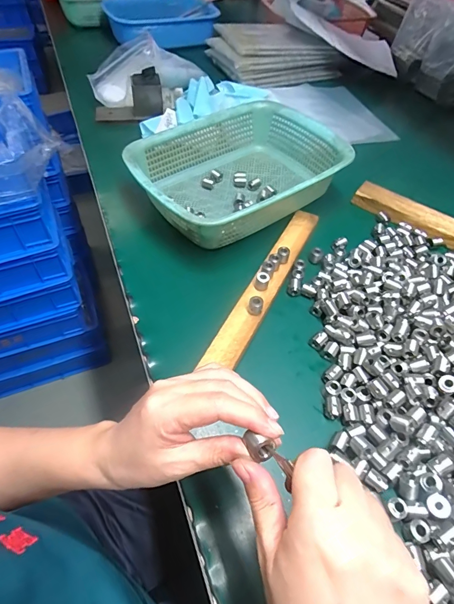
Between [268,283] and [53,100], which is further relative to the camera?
[53,100]

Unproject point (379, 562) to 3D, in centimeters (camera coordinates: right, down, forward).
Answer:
(7.5, 12.9, 18.3)

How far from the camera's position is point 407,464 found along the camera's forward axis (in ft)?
1.07

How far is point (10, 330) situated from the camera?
0.93m

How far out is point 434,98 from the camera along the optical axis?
81.3 cm

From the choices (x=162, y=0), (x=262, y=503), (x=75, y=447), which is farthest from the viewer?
(x=162, y=0)

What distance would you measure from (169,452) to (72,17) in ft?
4.12

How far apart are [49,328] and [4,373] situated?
0.719 feet

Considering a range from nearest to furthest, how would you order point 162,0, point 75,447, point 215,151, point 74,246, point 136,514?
point 75,447
point 136,514
point 215,151
point 162,0
point 74,246

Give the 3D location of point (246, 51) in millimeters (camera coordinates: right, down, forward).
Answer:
(43, -542, 803)

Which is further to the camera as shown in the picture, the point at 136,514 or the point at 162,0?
the point at 162,0

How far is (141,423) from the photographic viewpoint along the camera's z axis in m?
0.23

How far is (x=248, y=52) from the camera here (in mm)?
806

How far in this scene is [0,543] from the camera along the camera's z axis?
0.22 m

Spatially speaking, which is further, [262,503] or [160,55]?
[160,55]

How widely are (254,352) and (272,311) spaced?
6.2 centimetres

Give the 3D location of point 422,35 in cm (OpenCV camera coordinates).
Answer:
(43.4, -59.4, 82.7)

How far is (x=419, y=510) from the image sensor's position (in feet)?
1.02

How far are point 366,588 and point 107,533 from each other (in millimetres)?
355

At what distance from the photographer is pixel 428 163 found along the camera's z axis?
3.155 feet

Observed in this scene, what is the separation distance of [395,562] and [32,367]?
1.12 m

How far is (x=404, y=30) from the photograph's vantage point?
849 mm

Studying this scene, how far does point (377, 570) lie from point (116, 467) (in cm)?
16.3
